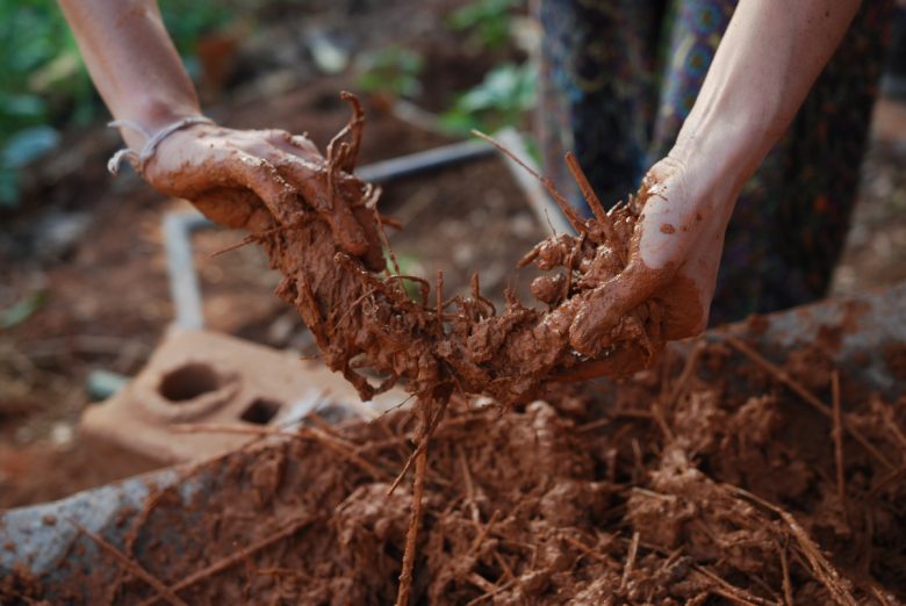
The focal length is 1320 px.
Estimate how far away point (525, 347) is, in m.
0.706
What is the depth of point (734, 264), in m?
1.059
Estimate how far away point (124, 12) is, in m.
0.776
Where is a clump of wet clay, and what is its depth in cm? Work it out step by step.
Pixel: (458, 322)
Endpoints: (252, 235), (660, 346)
Size in pixels = sqrt((660 - 252)**2 + (346 - 235)**2) = 423 px
Real size ~ 23.1 cm
Distance from the camera = focal length * real size / size in pixels = 1320 * 23.1 / 423 = 72.1 cm
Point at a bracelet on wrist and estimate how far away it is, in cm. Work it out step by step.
Pixel: (149, 142)
Endpoints: (107, 161), (206, 116)
Size in pixels = sqrt((206 - 107)**2 + (161 - 116)**2) = 109 px
Real size ~ 6.3 cm
Distance from the camera = focal length * real size / size in pixels = 1320 * 6.3 / 109 = 76.3 cm
